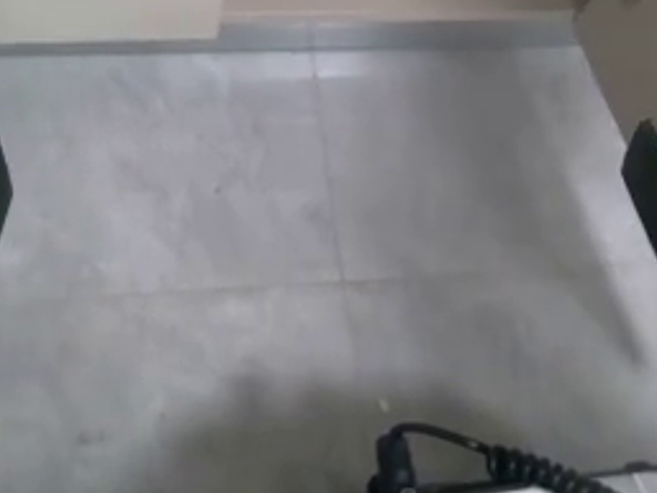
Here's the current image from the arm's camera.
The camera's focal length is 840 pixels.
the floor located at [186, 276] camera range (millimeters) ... 819
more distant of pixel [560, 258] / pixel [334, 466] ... pixel [560, 258]
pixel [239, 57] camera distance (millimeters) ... 905
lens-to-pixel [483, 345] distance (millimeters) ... 867
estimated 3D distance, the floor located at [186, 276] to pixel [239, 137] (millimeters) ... 164
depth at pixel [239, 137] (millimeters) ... 877
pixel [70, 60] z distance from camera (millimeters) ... 856
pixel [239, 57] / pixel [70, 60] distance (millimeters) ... 185
